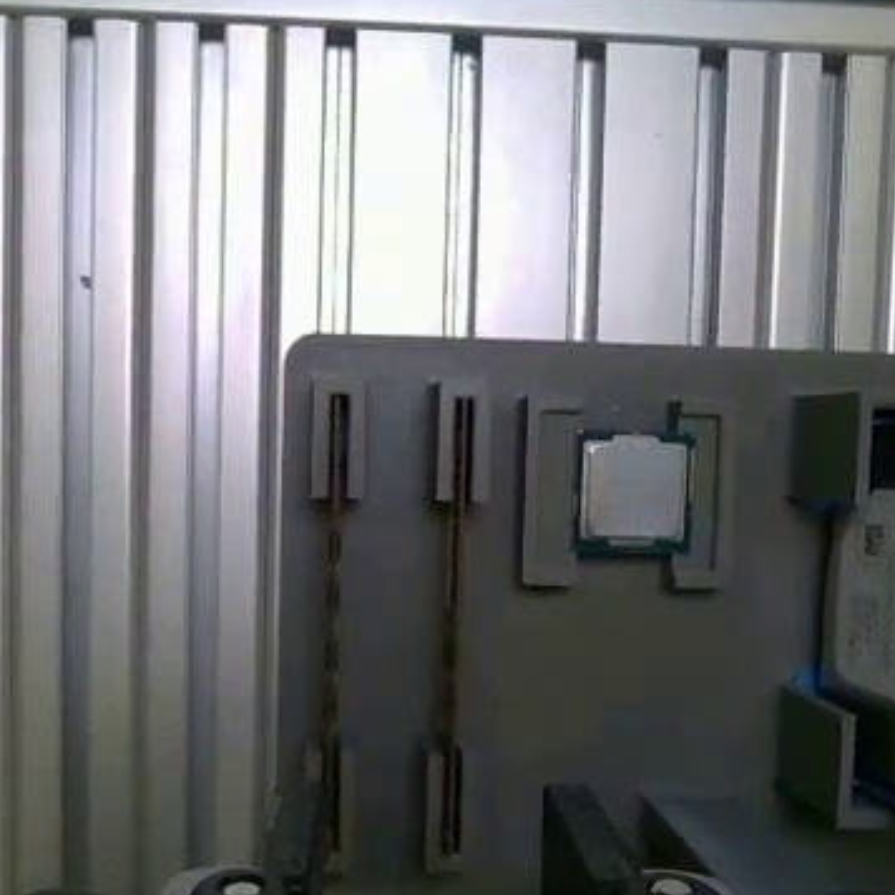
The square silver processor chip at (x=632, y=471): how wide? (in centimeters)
3.3 centimeters

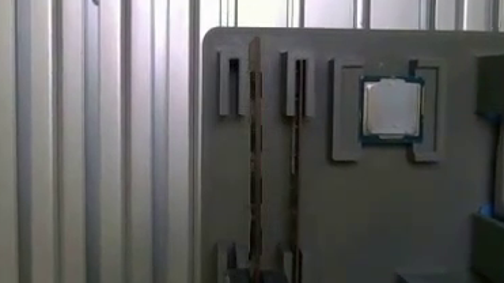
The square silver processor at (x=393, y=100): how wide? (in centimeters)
3.2 centimeters

